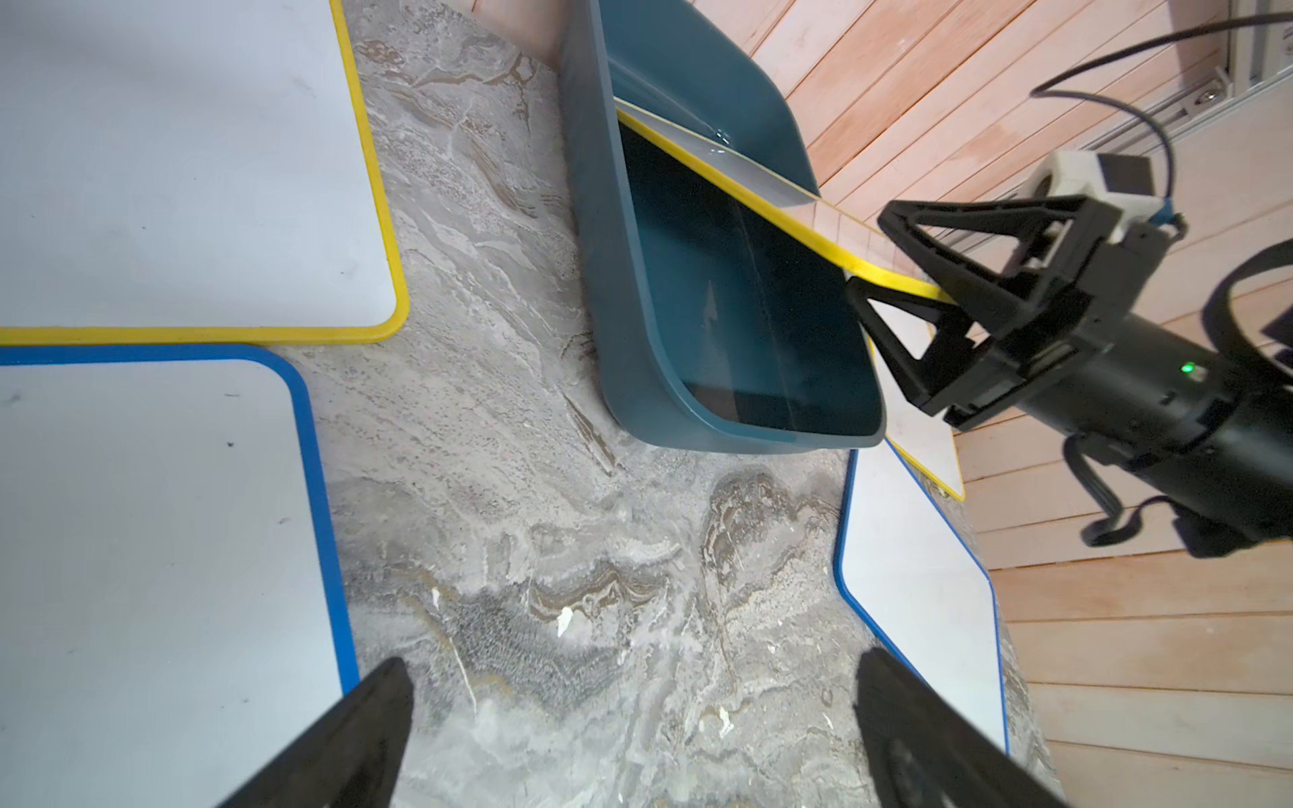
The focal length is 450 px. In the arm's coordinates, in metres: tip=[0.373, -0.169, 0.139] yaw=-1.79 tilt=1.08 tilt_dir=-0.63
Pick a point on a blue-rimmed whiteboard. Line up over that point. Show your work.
Blue-rimmed whiteboard: at (177, 644)
Where the gripper would land: (452, 666)
Gap right in the image ≈ -0.086 m
Gap up in the image ≈ 0.006 m
Image right, in the arm's axes = (cos(yaw), sin(yaw)) = (cos(-1.79), sin(-1.79)) = (-0.217, -0.976)
Image up, in the arm's axes = (-sin(yaw), cos(yaw)) = (0.976, -0.217)
Move = gap right * image right + gap up * image up = -0.086 * (-0.217, -0.976) + 0.006 * (0.976, -0.217) = (0.025, 0.083) m
New position = tip + move = (0.373, -0.169) + (0.025, 0.083) = (0.398, -0.086) m
Length of the move = sqrt(0.025^2 + 0.083^2) = 0.087 m
Lined up before the move (within 0.02 m)? 0.087 >= 0.02, so no
